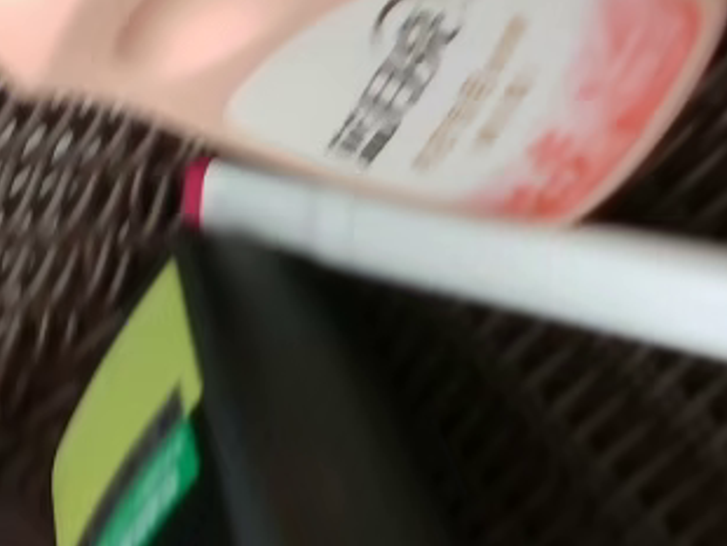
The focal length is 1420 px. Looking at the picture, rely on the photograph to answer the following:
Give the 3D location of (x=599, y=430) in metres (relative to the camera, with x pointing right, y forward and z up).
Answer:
(0.038, 0.233, -0.025)

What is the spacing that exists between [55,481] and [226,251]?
0.171 ft

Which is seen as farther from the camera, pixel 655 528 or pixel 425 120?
pixel 655 528

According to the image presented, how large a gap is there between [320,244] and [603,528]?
2.56 inches

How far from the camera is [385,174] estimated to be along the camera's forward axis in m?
0.190

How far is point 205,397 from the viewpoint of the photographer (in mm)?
202

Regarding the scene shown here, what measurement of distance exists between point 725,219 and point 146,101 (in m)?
0.094

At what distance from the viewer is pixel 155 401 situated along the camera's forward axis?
0.215m

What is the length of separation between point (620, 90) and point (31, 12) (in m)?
0.075

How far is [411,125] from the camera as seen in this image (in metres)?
0.181

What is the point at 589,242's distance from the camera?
8.39 inches

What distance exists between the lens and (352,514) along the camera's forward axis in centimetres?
19.0

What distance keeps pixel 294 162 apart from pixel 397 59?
2.3 cm

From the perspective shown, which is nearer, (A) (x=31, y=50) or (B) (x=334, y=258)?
(A) (x=31, y=50)

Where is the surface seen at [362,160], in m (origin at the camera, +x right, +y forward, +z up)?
(0.000, 0.187, 0.015)

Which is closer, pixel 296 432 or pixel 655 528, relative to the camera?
pixel 296 432

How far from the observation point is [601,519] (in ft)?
0.771

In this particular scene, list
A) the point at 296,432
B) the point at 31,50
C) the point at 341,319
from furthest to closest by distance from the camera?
the point at 341,319 → the point at 296,432 → the point at 31,50

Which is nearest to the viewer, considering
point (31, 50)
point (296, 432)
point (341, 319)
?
point (31, 50)

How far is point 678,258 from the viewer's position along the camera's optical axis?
21.0cm

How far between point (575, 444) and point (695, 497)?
0.020 m

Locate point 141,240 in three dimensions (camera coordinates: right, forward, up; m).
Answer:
(-0.042, 0.265, 0.006)

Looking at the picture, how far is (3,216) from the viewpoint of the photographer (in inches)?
9.74
